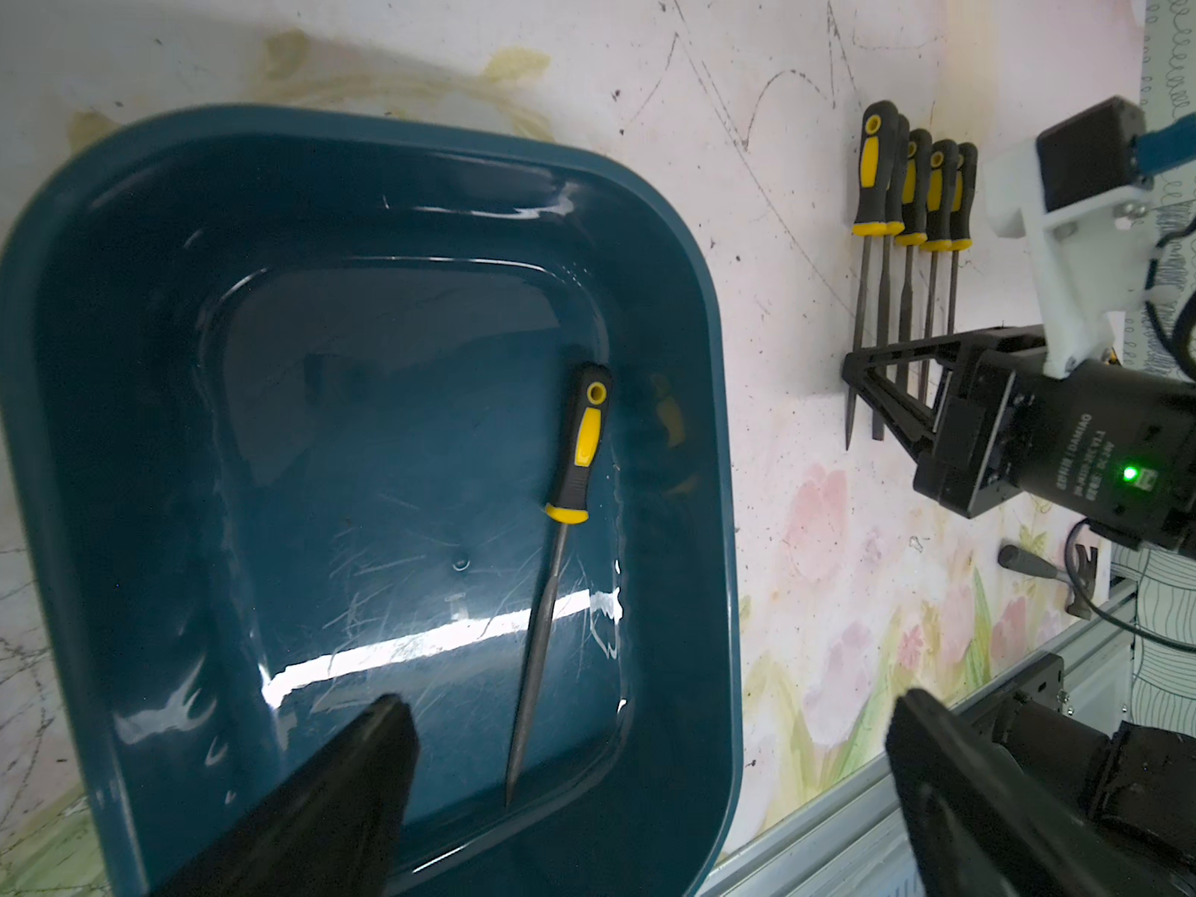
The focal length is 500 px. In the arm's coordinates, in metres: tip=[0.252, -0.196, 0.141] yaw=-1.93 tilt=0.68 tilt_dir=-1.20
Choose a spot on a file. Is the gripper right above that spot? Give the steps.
File: pixel (557, 560)
Spot straight below the gripper: (494, 562)
Gap right in the picture ~ 0.024 m
Gap up in the picture ~ -0.002 m
Picture right, in the arm's axes = (cos(yaw), sin(yaw)) = (cos(-1.93), sin(-1.93)) = (-0.352, -0.936)
Picture up, in the arm's axes = (-sin(yaw), cos(yaw)) = (0.936, -0.352)
Move = gap right * picture right + gap up * picture up = 0.024 * (-0.352, -0.936) + (-0.002) * (0.936, -0.352) = (-0.010, -0.022) m
New position = tip + move = (0.252, -0.196) + (-0.010, -0.022) = (0.242, -0.218) m
Length of the move = sqrt((-0.010)**2 + (-0.022)**2) = 0.024 m
Lined up (within 0.02 m)? 0.024 >= 0.02, so no
